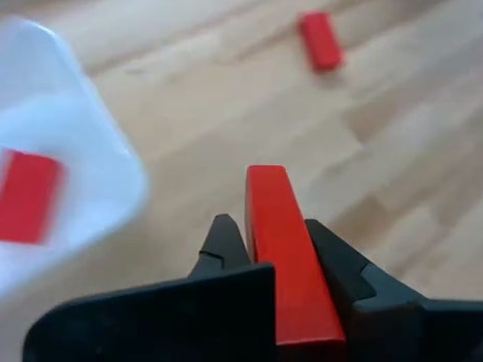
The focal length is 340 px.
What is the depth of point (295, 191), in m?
0.31
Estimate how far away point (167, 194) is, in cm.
27.9
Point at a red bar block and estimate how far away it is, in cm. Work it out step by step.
Pixel: (318, 36)
Edge pixels: (310, 13), (330, 69)
Apparent size = √((330 − 310)² + (69 − 13)²) = 59 px
Physical size ≈ 6.1 cm
Distance = focal length × physical size / apparent size = 340 × 6.1 / 59 = 35.2 cm
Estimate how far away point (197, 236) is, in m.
0.28
